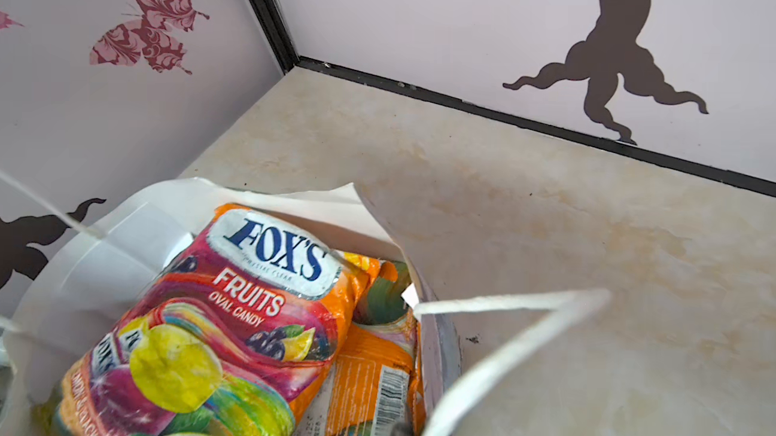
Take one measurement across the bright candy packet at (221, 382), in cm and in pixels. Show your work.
Actual size ≈ 9.9 cm
Opposite edges: (117, 325), (295, 424)
Size in the image = √((295 − 117)² + (424 − 325)²) = 204 px
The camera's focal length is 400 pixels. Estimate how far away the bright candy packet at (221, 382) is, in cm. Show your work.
Distance = focal length × actual size / size in the image = 400 × 9.9 / 204 = 19.4 cm
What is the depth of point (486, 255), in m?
0.465
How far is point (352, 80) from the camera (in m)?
0.728
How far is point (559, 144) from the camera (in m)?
0.542
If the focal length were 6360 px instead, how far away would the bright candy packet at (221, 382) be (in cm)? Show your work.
Distance = focal length × actual size / size in the image = 6360 × 9.9 / 204 = 308.6 cm
